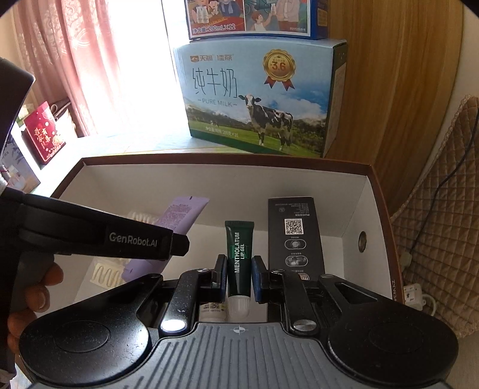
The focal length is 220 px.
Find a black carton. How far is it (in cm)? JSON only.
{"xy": [294, 233], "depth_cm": 18.6}
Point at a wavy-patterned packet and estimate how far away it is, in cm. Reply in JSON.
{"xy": [107, 275], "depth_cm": 21.1}
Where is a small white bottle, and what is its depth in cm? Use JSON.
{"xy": [210, 310], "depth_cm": 20.1}
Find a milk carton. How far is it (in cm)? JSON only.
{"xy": [257, 95], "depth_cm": 31.0}
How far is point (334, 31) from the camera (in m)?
0.316
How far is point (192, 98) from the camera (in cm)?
38.1
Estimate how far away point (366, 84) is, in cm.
39.0
